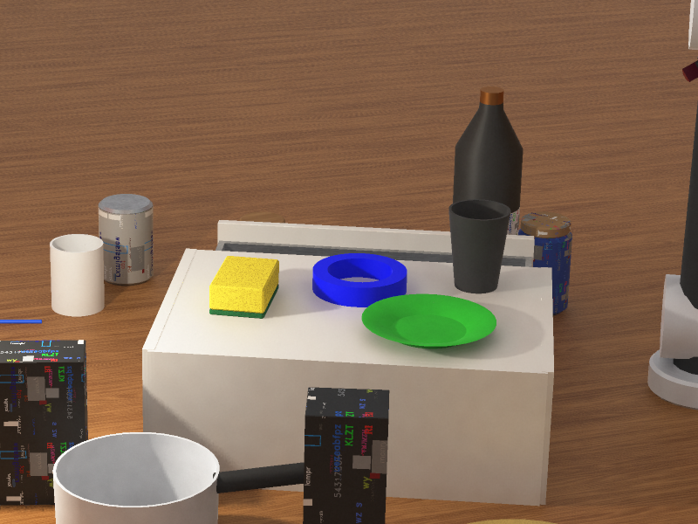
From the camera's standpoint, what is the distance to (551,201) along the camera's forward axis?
323.4cm

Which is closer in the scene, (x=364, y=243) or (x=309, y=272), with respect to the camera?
(x=309, y=272)

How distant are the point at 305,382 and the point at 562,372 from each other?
1.581ft

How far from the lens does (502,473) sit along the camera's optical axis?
2.29 meters

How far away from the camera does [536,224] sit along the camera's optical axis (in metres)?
2.77

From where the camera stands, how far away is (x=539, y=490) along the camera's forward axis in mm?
2292

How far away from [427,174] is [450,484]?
3.644 feet

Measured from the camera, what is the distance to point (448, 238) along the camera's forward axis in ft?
8.78

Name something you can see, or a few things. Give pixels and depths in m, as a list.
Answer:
- sponge (244, 286): 2.354 m
- mug (77, 274): 2.742 m

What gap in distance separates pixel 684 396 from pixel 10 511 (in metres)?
0.82

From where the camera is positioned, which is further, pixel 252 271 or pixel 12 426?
pixel 252 271

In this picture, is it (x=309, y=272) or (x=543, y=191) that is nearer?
(x=309, y=272)

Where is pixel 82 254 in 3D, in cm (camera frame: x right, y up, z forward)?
(-34.7, 1.0, 273.3)

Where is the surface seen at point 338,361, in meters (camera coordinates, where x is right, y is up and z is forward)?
(-0.011, -0.107, 2.256)

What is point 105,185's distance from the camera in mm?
3251

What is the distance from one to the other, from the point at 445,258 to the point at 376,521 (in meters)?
0.69

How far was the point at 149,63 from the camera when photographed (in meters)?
3.90

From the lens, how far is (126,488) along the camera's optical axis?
2245 millimetres
